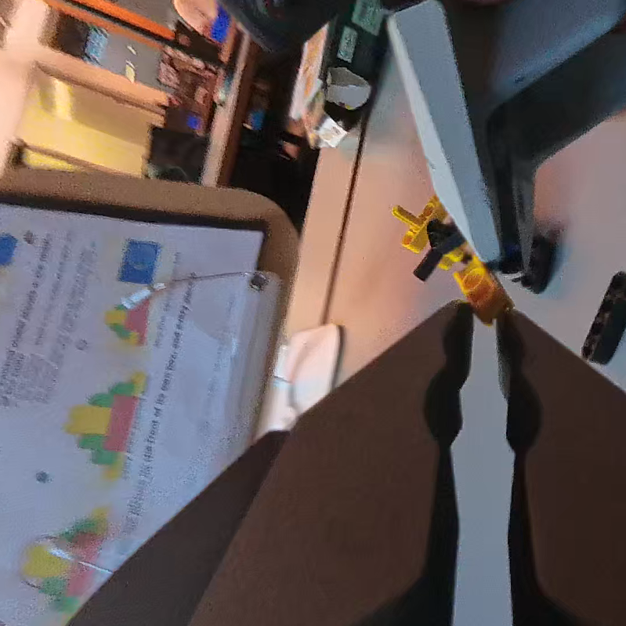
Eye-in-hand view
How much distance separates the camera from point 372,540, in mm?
76 millimetres.
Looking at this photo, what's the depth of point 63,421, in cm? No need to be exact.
46 centimetres.
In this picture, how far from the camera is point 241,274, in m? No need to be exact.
0.46 metres.
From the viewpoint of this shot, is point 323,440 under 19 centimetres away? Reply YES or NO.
YES.
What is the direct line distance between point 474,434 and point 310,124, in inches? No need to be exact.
19 inches.
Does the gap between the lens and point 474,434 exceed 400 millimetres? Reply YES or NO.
NO.
